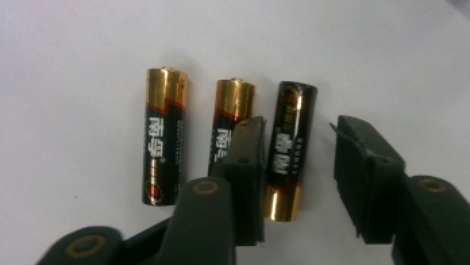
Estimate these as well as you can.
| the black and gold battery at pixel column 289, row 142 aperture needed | 0.5 inches |
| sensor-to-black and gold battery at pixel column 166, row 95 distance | 4.1 inches |
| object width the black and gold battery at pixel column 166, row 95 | 0.5 inches |
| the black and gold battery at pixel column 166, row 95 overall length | 1.9 inches |
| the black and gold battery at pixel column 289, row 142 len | 1.9 inches |
